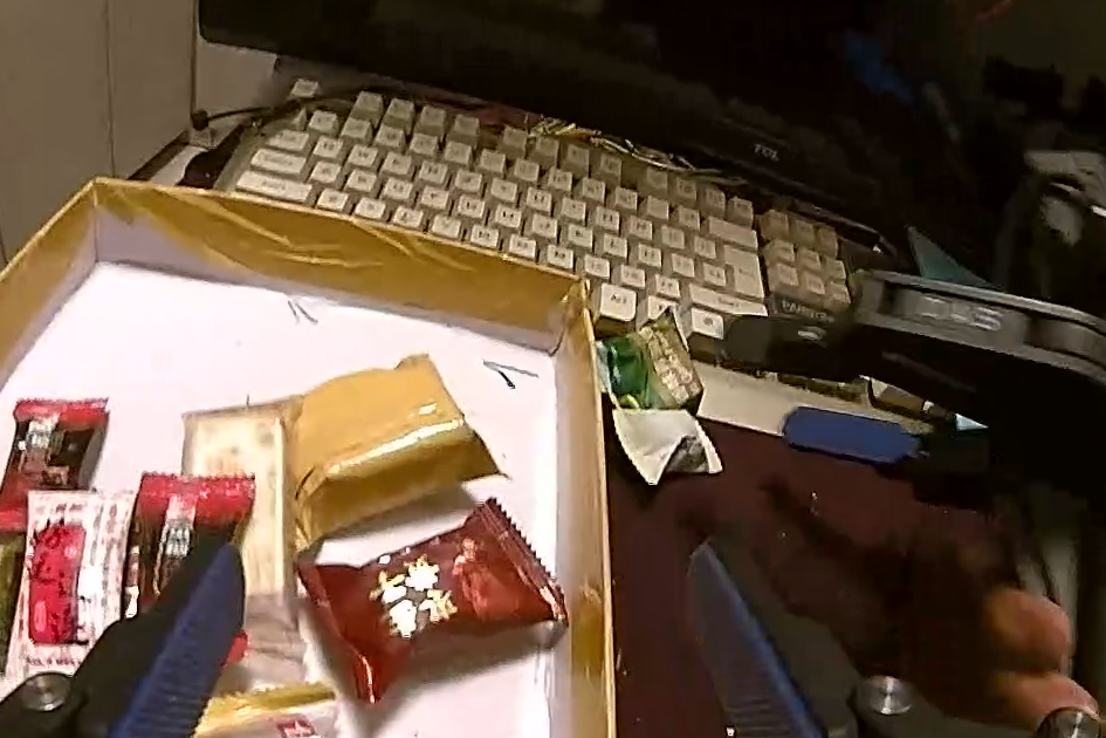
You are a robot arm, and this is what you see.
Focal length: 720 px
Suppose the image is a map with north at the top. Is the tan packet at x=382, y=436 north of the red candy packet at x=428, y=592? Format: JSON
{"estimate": "yes"}
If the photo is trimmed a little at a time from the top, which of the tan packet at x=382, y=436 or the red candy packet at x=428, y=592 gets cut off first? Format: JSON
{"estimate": "the tan packet"}
